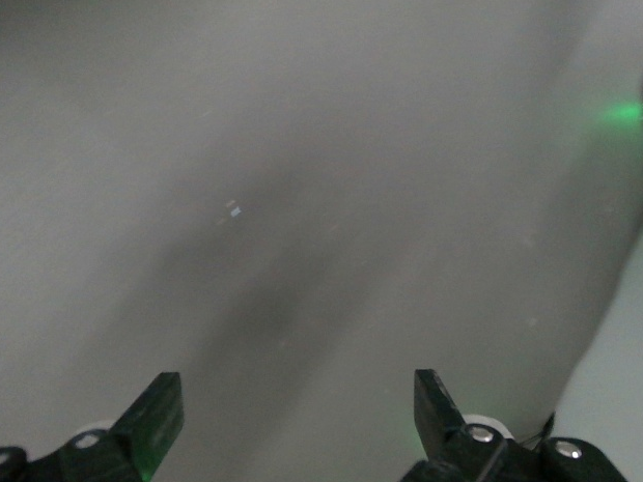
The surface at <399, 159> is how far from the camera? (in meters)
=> Around 0.544 meters
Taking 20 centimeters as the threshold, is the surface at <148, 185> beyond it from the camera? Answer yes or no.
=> Yes
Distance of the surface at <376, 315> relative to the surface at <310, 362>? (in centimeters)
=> Around 11.2 centimeters
